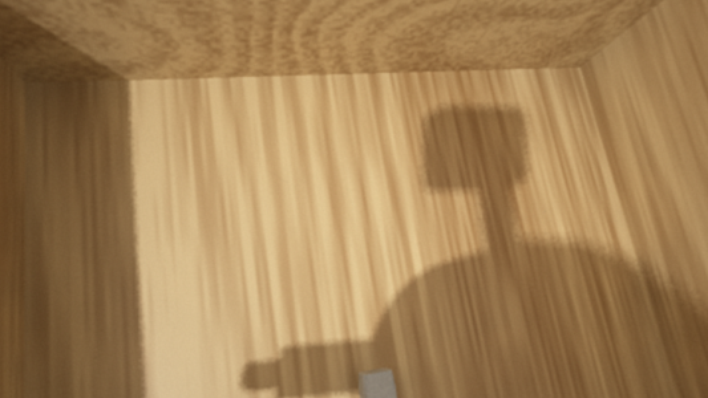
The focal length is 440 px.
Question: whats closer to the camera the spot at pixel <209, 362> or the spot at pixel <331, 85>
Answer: spot at pixel <209, 362>

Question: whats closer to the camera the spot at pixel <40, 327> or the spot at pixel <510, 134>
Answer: spot at pixel <40, 327>

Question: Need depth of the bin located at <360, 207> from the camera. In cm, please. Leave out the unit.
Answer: 18.8

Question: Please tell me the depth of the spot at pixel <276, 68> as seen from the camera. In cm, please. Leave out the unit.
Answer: 19.1

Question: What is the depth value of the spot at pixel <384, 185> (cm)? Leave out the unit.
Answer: 19.3

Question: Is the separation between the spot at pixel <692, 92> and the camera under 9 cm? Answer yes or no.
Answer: no

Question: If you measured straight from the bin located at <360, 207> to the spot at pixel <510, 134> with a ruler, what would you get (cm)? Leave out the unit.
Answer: 8.5

